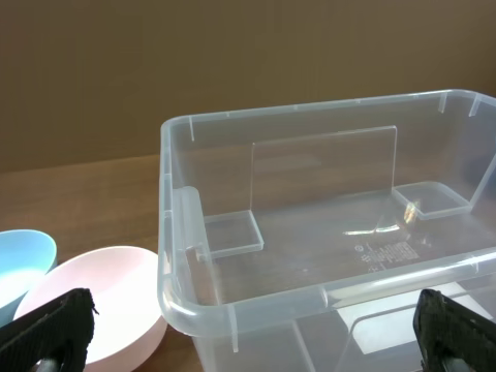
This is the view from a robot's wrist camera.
Measure the gap from the fingertips to the pink bowl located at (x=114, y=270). (in inches)
I estimate 10.1 in.
